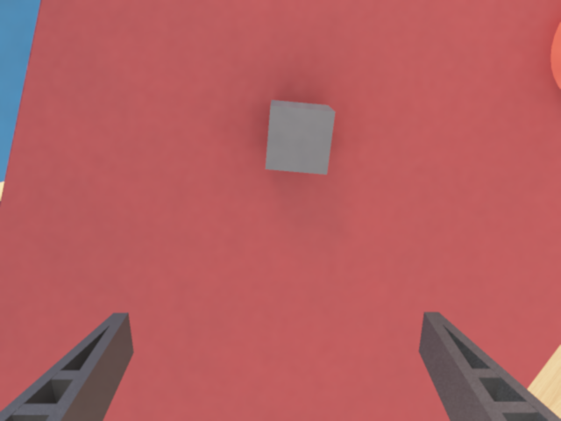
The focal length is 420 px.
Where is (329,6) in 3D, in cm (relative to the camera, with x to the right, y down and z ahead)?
(3.6, -14.9, 31.0)

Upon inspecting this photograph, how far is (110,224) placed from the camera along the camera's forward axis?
0.366m

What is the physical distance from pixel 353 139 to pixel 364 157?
18mm

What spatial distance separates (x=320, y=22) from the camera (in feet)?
1.028

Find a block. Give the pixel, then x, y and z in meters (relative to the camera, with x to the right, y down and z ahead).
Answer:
[299, 137], at (0.013, -0.051, 0.297)

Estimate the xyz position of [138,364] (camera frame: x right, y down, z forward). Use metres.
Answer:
(-0.140, 0.151, 0.415)

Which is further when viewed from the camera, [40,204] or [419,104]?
[40,204]

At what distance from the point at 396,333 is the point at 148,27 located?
0.340 metres

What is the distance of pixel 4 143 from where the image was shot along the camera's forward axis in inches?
35.62

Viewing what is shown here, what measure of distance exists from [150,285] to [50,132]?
15.3 centimetres

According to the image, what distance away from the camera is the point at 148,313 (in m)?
0.396

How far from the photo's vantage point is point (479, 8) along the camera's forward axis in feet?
1.020

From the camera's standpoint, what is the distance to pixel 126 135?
0.340 meters

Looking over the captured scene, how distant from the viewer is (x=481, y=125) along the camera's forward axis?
340mm

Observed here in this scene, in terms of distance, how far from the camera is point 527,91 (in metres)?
0.331

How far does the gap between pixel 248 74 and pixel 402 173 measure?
0.148 m

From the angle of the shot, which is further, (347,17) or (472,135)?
(472,135)

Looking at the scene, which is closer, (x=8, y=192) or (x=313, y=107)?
(x=313, y=107)
